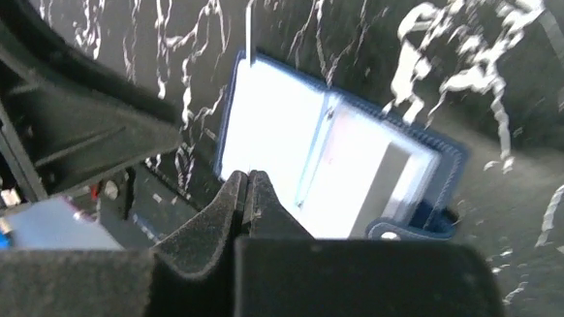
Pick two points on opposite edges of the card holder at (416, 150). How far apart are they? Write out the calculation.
Physical size ≈ 16.7 cm
Edge pixels: (223, 117), (455, 218)
Apparent size = √((455 - 223)² + (218 - 117)²) = 253 px
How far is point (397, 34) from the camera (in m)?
0.219
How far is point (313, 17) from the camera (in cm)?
24.9
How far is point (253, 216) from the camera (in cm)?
9.8
